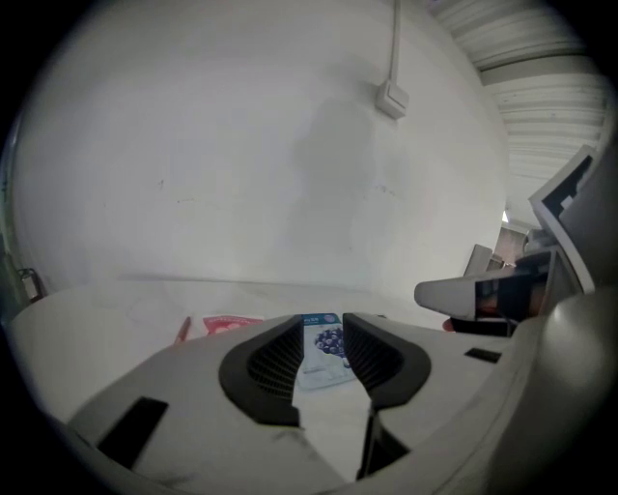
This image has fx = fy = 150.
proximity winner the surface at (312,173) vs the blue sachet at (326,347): the blue sachet at (326,347)
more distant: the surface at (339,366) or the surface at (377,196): the surface at (377,196)
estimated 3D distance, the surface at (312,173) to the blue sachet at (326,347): 36 cm
